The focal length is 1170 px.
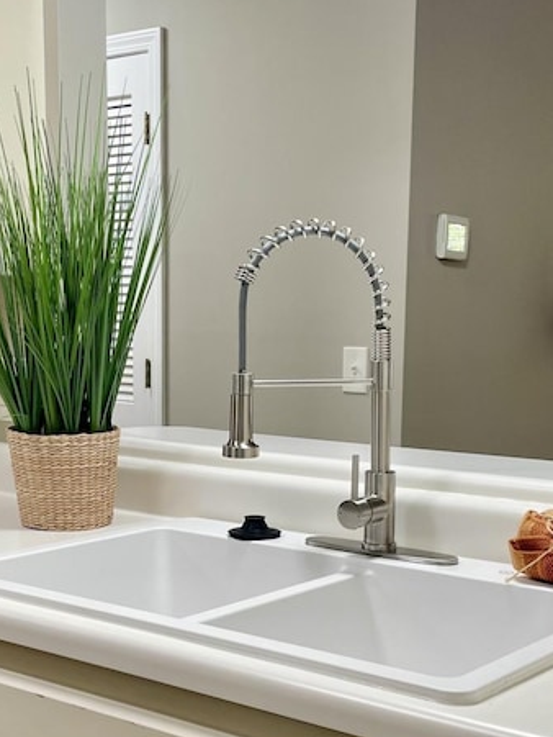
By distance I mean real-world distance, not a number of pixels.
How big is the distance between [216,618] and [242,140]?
7.04 ft

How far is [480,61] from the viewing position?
10.1 feet

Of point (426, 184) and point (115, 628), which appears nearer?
point (115, 628)

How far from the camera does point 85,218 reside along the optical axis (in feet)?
5.58

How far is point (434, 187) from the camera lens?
2952 millimetres

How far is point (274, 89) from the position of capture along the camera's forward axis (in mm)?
3179

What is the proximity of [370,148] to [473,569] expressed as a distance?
66.0 inches

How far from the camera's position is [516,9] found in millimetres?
3170

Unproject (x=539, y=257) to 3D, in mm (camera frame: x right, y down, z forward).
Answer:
(729, -303, 3331)

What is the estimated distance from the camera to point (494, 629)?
55.2 inches

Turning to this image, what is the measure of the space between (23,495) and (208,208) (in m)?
1.70

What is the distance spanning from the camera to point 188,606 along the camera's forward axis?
163 cm

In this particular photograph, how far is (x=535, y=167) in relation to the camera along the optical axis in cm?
329

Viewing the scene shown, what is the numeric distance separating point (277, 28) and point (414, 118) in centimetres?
51

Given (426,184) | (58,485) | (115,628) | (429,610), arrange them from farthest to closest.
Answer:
(426,184) > (58,485) > (429,610) > (115,628)

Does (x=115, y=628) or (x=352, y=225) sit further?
(x=352, y=225)

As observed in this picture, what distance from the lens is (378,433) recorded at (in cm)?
154

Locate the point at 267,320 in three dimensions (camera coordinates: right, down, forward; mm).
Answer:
(-26, -130, 3230)

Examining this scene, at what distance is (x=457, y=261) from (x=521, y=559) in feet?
5.50

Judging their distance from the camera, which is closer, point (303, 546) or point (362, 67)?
point (303, 546)

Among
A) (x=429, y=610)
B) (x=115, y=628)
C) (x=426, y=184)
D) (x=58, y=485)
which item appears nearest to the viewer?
(x=115, y=628)

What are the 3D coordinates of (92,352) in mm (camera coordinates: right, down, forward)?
(-274, -23, 1739)

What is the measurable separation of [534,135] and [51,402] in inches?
77.6
